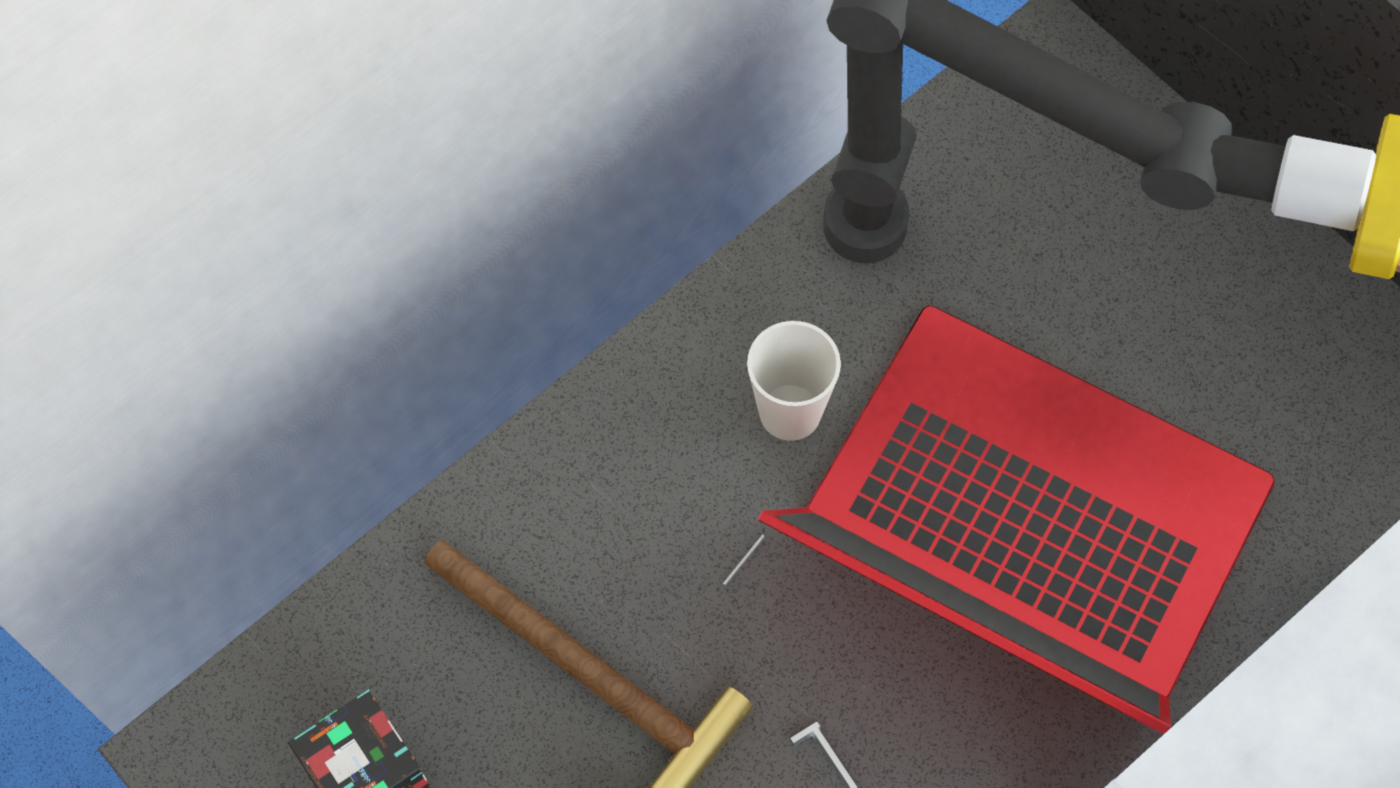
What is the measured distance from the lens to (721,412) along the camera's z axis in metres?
1.802

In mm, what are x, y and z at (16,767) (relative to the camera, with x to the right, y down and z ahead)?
(-786, 429, 2450)

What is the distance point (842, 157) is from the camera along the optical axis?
173.9cm

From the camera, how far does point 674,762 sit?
1.658 meters

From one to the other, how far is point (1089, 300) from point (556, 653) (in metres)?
0.553

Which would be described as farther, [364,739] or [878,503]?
[878,503]

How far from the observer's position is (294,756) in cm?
168.8

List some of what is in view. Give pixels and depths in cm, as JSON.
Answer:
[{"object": "laptop", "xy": [1035, 513], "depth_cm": 174.9}, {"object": "hex key", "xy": [827, 751], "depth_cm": 167.7}]

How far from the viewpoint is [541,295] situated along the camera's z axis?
2.266m

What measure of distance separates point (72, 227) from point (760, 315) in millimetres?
582

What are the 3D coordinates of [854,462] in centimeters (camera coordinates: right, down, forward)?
(12.8, 5.7, 177.0)

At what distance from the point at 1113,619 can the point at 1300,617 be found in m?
0.299

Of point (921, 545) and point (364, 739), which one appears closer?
point (364, 739)

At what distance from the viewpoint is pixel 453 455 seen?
7.924 feet

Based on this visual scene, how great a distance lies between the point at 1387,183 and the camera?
60.99 inches

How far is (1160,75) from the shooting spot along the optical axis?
1.924 m

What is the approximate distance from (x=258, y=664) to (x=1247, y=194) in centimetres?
85.7
